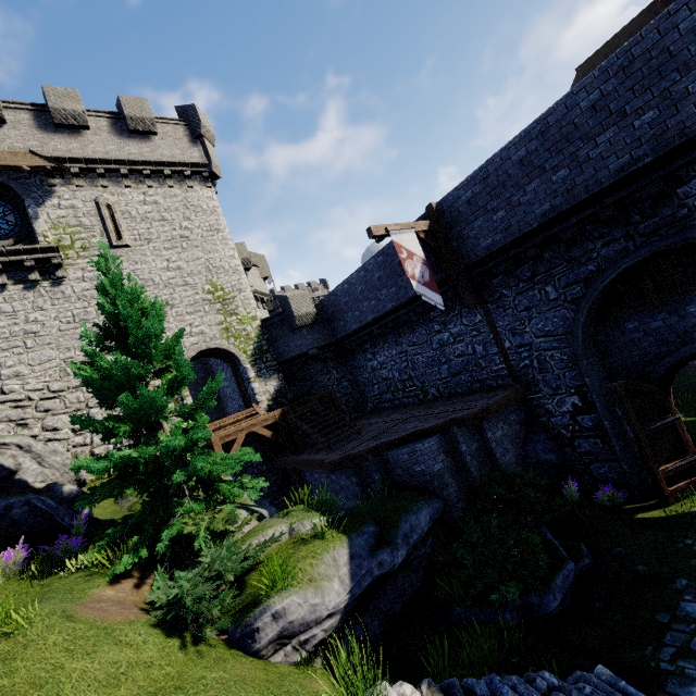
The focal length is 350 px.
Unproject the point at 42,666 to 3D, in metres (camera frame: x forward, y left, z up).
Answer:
(4.39, 3.85, -4.01)

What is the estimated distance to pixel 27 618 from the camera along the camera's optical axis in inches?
193

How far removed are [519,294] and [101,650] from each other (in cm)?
1268

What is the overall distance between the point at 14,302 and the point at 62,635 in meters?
14.5

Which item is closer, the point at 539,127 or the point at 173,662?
the point at 173,662

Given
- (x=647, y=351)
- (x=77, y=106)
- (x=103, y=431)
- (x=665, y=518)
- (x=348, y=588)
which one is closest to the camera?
(x=348, y=588)

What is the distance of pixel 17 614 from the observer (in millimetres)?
5031

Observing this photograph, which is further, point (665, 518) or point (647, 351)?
point (647, 351)

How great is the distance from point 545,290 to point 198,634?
11779 mm

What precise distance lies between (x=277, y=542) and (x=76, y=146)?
19.9 metres

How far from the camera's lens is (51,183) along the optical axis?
51.4 ft

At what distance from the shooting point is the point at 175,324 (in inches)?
666

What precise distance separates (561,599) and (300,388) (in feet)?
46.5

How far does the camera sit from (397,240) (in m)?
10.6

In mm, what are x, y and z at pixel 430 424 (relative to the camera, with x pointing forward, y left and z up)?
(10953, -2584, -2413)

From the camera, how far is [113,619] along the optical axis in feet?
17.7

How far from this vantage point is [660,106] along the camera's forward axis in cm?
749

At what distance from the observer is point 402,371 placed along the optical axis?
55.2 ft

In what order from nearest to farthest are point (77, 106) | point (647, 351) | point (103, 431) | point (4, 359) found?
point (103, 431)
point (647, 351)
point (4, 359)
point (77, 106)

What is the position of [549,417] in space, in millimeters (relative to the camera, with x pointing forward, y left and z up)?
(11711, -6789, -2324)

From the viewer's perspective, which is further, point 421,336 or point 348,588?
point 421,336

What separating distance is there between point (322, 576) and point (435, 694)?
277cm

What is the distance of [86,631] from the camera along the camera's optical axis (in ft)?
16.4
